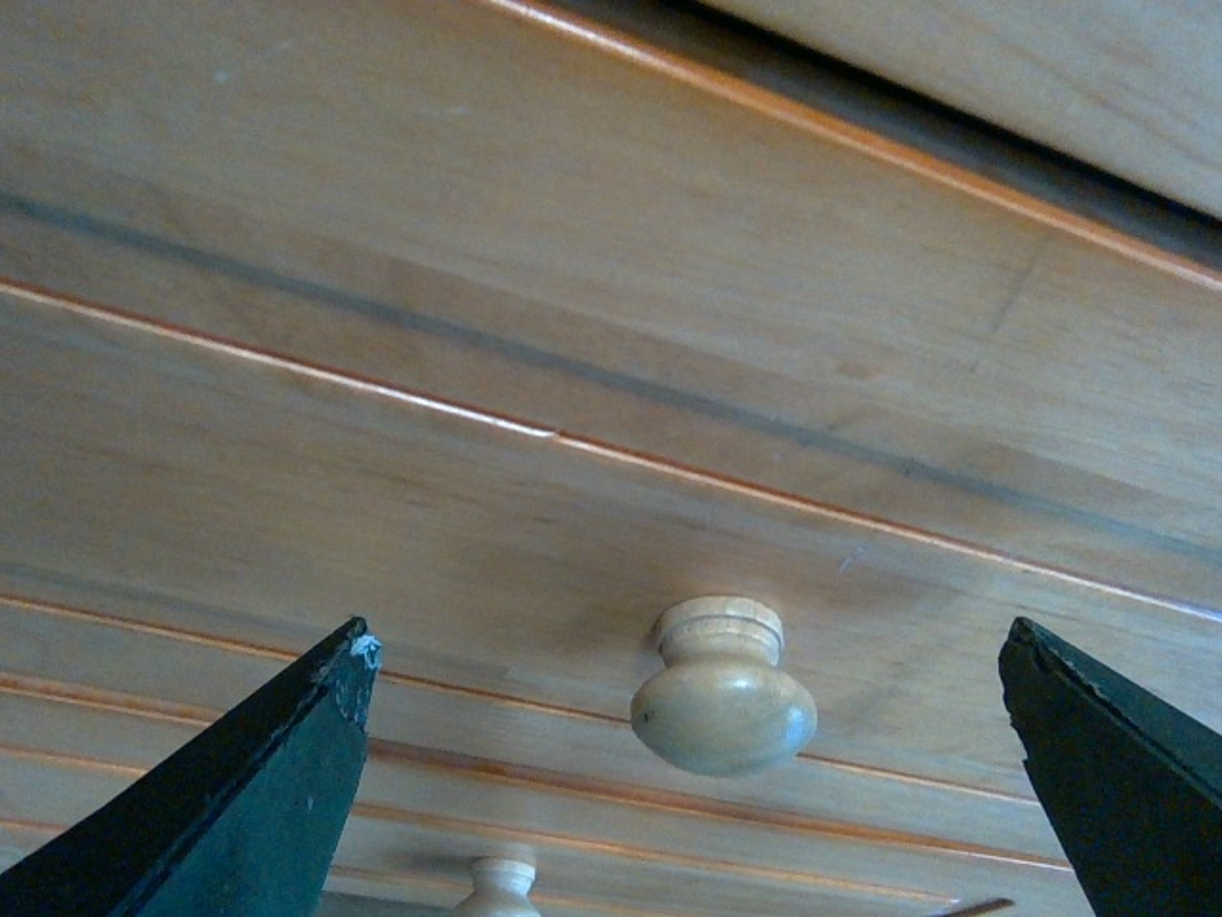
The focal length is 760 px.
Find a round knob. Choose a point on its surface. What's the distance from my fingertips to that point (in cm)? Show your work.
Where the fingertips would meet: pixel (671, 638), depth ~ 10.0 cm
Round knob: pixel (722, 715), depth ~ 9.8 cm
Ahead = object depth - fingertip depth = 9.8 - 10.0 = -0.2 cm
Right of the fingertips ~ 0.6 cm
Down from the fingertips ~ 0.9 cm
Total distance = sqrt(ahead**2 + right**2 + down**2) = sqrt((-0.2)**2 + 0.6**2 + 0.9**2) = 1.1 cm
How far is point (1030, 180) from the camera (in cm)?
6.3
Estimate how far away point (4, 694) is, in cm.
15.1
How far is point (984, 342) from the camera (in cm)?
7.3
